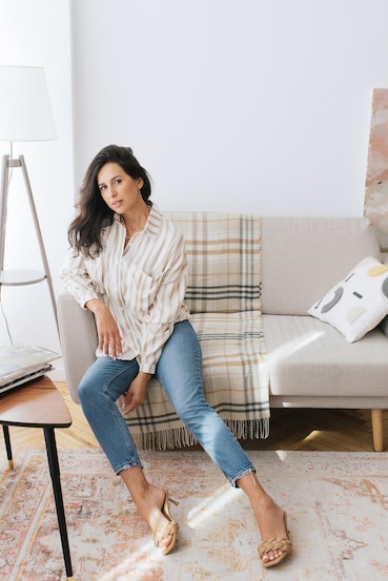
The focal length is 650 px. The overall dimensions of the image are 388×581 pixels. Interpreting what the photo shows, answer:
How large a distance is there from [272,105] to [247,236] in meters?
0.57

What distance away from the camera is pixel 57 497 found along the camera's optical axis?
1572 millimetres

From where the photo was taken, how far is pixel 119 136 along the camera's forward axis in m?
2.79

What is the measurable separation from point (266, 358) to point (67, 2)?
1.63 meters

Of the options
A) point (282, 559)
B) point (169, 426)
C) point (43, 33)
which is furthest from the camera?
point (43, 33)

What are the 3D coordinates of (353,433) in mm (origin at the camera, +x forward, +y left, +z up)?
(2450, -601, -538)

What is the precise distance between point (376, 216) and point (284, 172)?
45cm

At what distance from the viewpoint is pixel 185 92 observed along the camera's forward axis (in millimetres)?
2742

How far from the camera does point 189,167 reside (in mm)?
2826

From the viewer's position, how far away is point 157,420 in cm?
213

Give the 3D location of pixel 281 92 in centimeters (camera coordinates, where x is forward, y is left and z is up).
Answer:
(273, -37, 83)

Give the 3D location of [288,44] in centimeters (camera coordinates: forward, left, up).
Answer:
(268, -39, 101)

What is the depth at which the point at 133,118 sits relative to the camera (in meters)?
2.77

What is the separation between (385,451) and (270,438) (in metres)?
0.41

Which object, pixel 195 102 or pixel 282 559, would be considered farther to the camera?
pixel 195 102

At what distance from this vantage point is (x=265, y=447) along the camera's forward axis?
7.64 feet

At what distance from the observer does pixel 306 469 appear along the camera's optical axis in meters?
2.17

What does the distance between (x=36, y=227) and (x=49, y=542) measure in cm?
129

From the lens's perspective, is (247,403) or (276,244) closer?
(247,403)

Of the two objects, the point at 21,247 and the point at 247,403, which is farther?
the point at 21,247

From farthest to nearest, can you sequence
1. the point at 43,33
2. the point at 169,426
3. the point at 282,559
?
the point at 43,33 → the point at 169,426 → the point at 282,559

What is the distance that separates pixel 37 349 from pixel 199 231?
99 cm

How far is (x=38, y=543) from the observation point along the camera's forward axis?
1.79 meters
